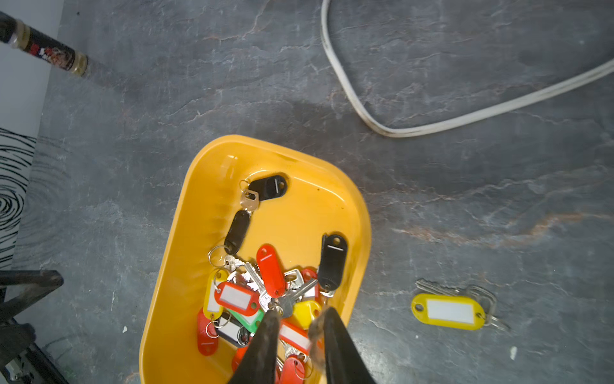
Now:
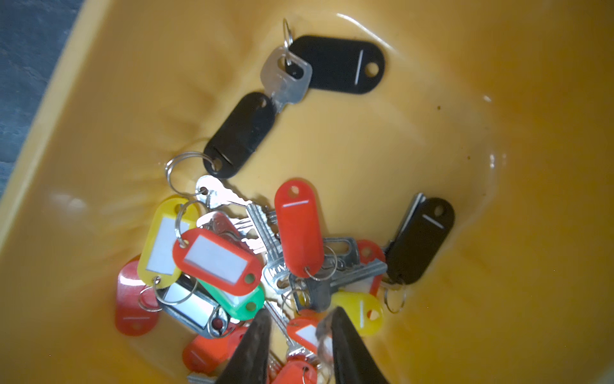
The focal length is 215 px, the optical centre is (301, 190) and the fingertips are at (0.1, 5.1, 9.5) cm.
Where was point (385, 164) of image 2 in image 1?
[303, 224]
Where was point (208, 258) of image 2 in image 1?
[232, 297]
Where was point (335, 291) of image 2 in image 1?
[294, 302]
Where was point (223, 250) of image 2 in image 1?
[238, 291]
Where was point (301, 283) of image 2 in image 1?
[277, 302]
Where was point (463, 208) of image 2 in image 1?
[350, 235]
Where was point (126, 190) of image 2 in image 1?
[193, 269]
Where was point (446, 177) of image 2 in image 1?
[334, 221]
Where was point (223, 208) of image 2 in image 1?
[237, 269]
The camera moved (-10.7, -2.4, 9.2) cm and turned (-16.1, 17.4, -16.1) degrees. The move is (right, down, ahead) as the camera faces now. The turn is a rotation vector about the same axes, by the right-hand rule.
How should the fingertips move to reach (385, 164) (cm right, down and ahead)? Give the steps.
Same point in image 1: (303, 224)
Lens distortion: small
With the camera's turn undone = (303, 224) rotated by (16.1, -17.4, 16.1) degrees = (235, 153)
Parallax in x = 235 - 385 = -150 px
Pixels from centre = 235 - 301 = -66 px
Depth = (focal length × move right - pixels from centre × move ahead) / parallax = (215 × (-10.7) - (-66) × 9.2) / (-150) = (-2300.5 - (-607.2)) / (-150) = -1693.3 / (-150) = 11.3 cm
Right of the camera = (x - centre x) × depth / focal length = (385 - 301) × 11.3 / 215 = 4.4 cm
Down from the camera = (y - centre y) × depth / focal length = (164 - 190) × 11.3 / 215 = -1.4 cm
Offset = (right, down, depth) - fingertips = (4.4, -1.4, 11.3) - (0.1, 5.1, 9.5) = (4.3, -6.5, 1.8) cm
Between the fingers? no
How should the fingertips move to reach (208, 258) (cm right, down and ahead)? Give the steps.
Same point in image 1: (232, 297)
Lens distortion: small
With the camera's turn undone = (232, 297) rotated by (16.1, -17.4, 16.1) degrees = (138, 207)
Parallax in x = 138 - 208 = -70 px
Pixels from centre = 138 - 301 = -163 px
Depth = (focal length × move right - pixels from centre × move ahead) / parallax = (215 × (-10.7) - (-163) × 9.2) / (-70) = (-2300.5 - (-1499.6)) / (-70) = -800.9 / (-70) = 11.4 cm
Right of the camera ≈ -4.9 cm
Down from the camera ≈ 3.3 cm
Offset = (right, down, depth) - fingertips = (-4.9, 3.3, 11.4) - (0.1, 5.1, 9.5) = (-5.0, -1.8, 1.9) cm
Between the fingers? no
